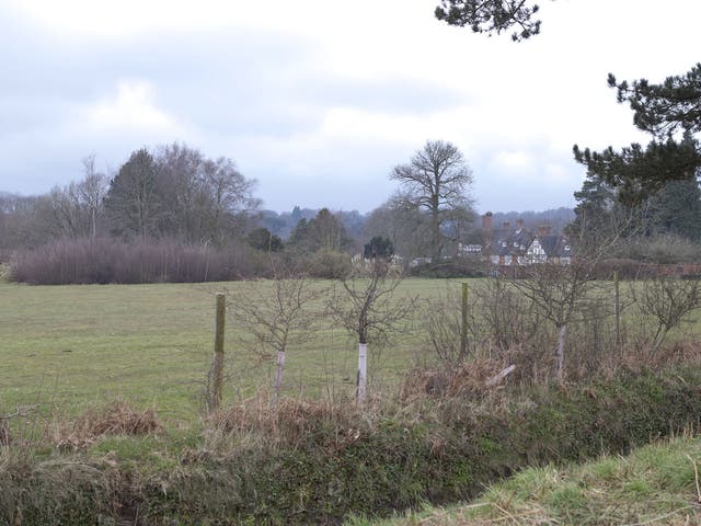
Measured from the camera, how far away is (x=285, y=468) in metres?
6.74

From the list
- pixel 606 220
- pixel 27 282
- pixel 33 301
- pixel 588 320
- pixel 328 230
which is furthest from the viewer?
pixel 27 282

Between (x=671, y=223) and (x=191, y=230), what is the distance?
47340mm

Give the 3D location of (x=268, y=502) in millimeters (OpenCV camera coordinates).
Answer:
(-781, 2292, 6523)

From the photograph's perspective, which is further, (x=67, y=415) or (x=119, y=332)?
(x=119, y=332)

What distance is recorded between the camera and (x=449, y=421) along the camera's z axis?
7.99 m

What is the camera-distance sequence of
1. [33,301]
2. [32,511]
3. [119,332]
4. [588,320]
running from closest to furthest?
[32,511] → [588,320] → [119,332] → [33,301]

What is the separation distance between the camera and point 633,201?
1286 centimetres

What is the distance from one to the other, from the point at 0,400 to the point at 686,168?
1211 centimetres

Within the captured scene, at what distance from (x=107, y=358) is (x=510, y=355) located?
9.08 meters

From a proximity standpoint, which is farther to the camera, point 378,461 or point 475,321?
point 475,321

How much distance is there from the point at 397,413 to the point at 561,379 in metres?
3.00

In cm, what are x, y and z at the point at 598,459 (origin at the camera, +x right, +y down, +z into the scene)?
(298, 236, 818)

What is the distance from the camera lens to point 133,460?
6332 mm

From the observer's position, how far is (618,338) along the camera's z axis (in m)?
11.2

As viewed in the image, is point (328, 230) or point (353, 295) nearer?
point (353, 295)

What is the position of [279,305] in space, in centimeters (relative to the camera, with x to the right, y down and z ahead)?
(-84, 50, 810)

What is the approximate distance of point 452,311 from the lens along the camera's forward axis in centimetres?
1134

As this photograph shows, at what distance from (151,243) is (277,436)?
53919 mm

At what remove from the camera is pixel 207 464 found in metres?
6.48

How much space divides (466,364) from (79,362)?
349 inches

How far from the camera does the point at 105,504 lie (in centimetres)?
594

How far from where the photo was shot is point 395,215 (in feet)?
205
